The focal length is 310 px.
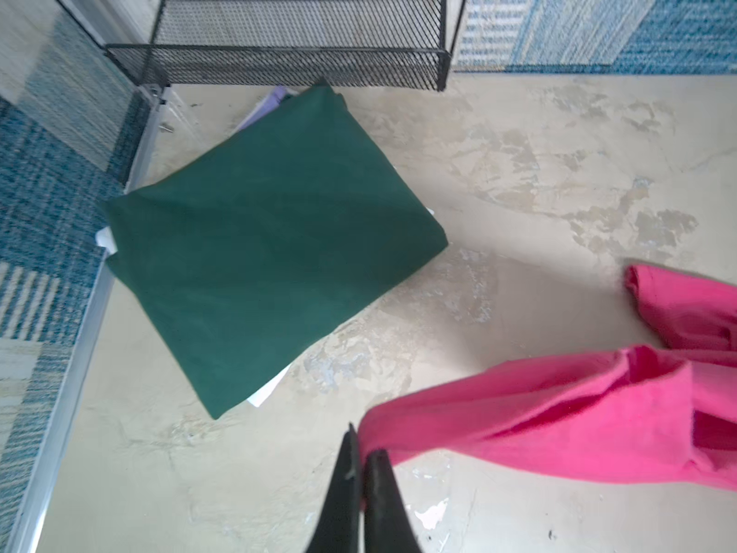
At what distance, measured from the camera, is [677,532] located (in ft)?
0.869

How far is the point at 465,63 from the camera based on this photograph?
40.8 cm

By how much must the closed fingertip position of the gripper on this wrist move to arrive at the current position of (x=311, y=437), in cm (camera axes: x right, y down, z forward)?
(-5.2, 9.4, 20.1)

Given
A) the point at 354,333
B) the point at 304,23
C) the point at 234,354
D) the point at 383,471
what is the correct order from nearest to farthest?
the point at 383,471
the point at 234,354
the point at 354,333
the point at 304,23

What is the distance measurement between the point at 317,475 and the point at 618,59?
57.7 centimetres

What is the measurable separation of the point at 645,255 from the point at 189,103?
0.576m

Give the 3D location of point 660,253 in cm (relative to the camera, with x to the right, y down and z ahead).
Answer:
(30.2, -2.2, 32.5)

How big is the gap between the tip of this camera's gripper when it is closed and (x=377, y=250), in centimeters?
19.9

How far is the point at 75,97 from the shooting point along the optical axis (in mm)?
359

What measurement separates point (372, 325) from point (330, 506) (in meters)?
0.254

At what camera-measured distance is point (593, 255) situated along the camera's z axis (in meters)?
0.328

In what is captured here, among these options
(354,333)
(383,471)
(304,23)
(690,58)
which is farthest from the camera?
(690,58)

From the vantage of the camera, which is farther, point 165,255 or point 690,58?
point 690,58

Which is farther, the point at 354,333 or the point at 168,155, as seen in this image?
the point at 168,155

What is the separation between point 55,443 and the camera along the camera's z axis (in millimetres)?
345

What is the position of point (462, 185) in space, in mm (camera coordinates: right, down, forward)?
(108, -99, 357)

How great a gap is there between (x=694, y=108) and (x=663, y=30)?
9.2 centimetres

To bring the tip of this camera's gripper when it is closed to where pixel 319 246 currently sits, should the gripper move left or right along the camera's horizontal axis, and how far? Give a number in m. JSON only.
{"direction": "left", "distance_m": 0.042}

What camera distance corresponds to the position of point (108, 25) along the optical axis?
371 mm

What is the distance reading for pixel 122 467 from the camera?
11.71 inches

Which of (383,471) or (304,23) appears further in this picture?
(304,23)

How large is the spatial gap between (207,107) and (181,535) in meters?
0.455

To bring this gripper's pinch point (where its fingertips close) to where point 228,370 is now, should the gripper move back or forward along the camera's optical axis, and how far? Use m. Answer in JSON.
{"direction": "forward", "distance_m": 0.166}

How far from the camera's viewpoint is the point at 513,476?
28.1 cm

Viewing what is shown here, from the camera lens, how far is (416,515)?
0.276 m

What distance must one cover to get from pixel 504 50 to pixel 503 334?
0.338 m

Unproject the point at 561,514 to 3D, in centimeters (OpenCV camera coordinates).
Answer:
(16.5, 18.9, 27.2)
